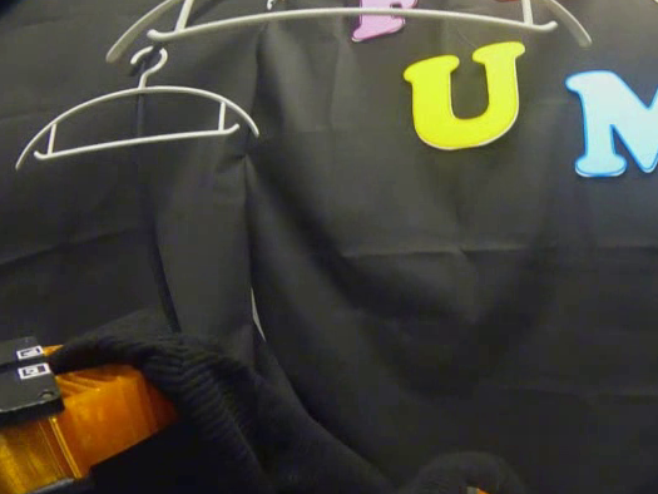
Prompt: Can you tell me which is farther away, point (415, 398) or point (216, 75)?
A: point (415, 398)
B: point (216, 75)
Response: B

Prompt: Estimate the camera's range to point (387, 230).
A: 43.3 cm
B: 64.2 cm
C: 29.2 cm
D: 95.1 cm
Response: D

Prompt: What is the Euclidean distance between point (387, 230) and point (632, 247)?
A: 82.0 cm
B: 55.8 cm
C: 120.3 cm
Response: B

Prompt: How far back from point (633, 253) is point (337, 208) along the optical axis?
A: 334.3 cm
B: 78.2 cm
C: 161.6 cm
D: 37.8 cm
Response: D

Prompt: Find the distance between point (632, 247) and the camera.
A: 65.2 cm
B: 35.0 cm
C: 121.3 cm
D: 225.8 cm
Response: A

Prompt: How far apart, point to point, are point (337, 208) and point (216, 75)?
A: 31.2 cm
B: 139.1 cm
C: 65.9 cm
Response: C

